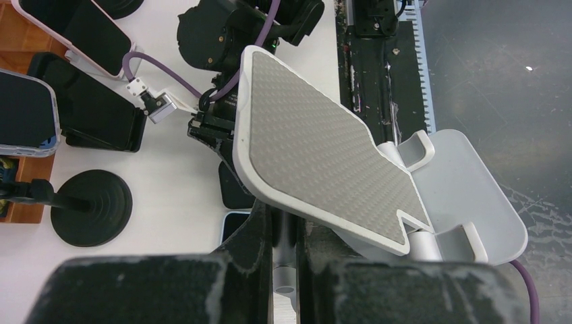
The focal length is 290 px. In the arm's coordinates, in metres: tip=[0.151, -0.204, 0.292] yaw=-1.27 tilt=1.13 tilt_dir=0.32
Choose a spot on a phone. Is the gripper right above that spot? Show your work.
Phone: at (74, 20)
Spot straight below the gripper: (286, 199)
Error right in the image ≈ -0.286 m
Error up in the image ≈ 0.257 m
Image right, in the arm's axes = (cos(yaw), sin(yaw)) = (cos(-1.27), sin(-1.27)) = (0.296, -0.955)
Image up, in the arm's axes = (-sin(yaw), cos(yaw)) = (0.955, 0.296)
Move = error right × image right + error up × image up = -0.286 × (0.296, -0.955) + 0.257 × (0.955, 0.296) = (0.161, 0.349) m
Target = tip + move = (0.151, -0.204) + (0.161, 0.349) = (0.312, 0.145) m
Length of the move = √(0.161² + 0.349²) = 0.384 m
Lined up (within 0.02 m)? 0.384 ≥ 0.02, so no
